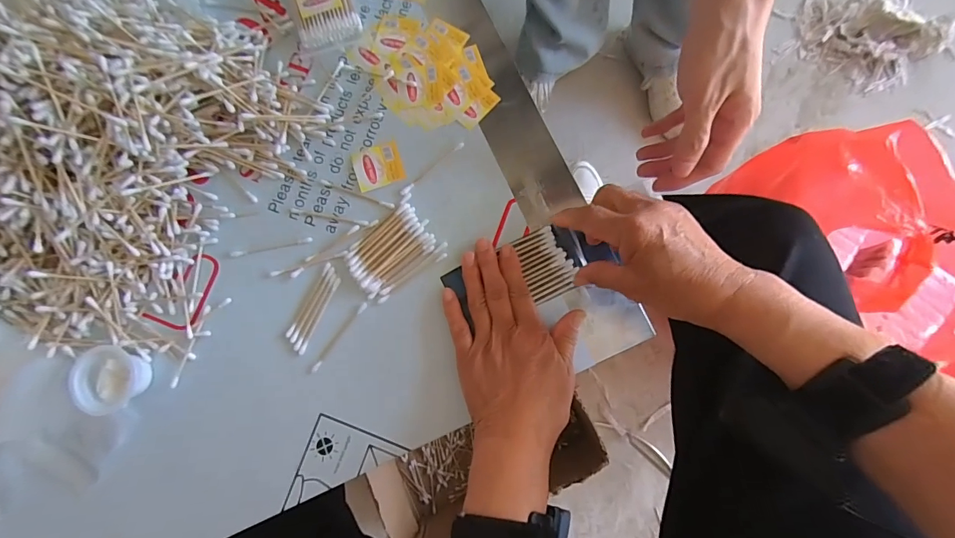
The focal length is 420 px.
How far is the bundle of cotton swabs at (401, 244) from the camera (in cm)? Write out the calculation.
Endpoints: (351, 276), (427, 222)
True size: about 8.2 cm
Size in pixels = sqrt((427 - 351)^2 + (276 - 222)^2) = 93 px
Distance from the camera = focal length * true size / size in pixels = 420 * 8.2 / 93 = 37.0 cm
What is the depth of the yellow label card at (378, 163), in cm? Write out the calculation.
Endpoints: (354, 173), (401, 157)
True size: about 4.6 cm
Size in pixels = sqrt((401 - 354)^2 + (173 - 157)^2) = 50 px
Distance from the camera = focal length * true size / size in pixels = 420 * 4.6 / 50 = 38.6 cm
